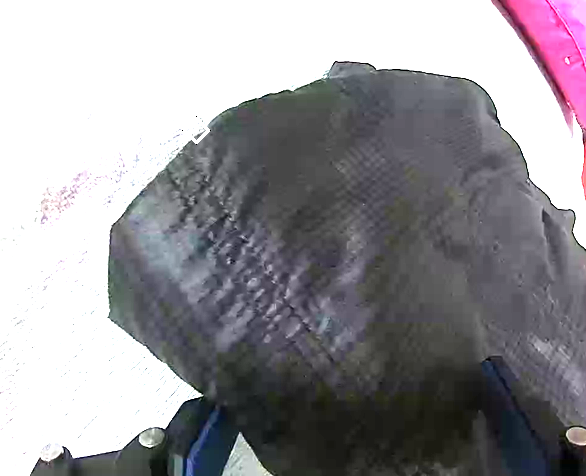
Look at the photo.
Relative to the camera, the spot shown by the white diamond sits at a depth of 15 cm.
